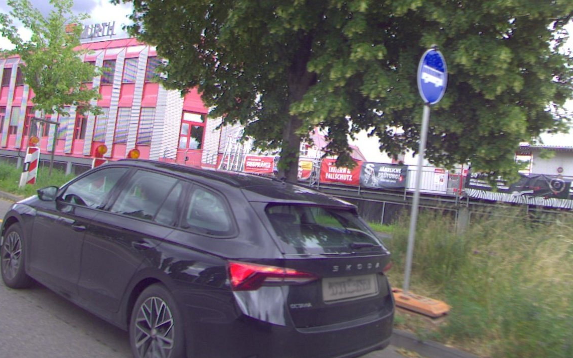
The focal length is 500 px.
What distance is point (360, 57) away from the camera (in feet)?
19.7

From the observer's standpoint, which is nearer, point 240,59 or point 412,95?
point 412,95

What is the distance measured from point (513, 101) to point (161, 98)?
918 inches

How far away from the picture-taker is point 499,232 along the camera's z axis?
264 inches

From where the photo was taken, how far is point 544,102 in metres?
6.34

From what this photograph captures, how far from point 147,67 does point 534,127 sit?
25.2 m

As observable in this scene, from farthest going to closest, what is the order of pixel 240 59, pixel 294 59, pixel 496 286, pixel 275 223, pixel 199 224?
pixel 240 59 → pixel 294 59 → pixel 496 286 → pixel 199 224 → pixel 275 223

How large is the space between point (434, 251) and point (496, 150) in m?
1.78

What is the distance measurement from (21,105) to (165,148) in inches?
635

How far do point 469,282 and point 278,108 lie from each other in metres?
4.05

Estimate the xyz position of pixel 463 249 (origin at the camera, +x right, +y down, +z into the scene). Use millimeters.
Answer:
(2424, 932, 6575)

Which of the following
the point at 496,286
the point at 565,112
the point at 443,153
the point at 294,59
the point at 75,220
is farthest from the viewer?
the point at 294,59

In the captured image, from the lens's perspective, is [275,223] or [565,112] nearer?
[275,223]

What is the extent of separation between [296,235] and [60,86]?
12997 mm

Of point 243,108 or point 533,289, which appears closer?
point 533,289

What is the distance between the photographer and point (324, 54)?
6.71 metres

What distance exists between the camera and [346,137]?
919 centimetres

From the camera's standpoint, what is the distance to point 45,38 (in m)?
16.0

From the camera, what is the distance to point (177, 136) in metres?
27.3

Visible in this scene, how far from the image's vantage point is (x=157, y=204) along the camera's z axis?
14.5 ft

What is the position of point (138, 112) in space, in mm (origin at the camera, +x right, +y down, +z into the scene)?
(-8203, -3591, 28783)

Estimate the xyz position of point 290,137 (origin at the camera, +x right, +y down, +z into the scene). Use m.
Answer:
(0.09, -0.71, 8.78)

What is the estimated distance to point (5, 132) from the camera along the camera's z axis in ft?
125
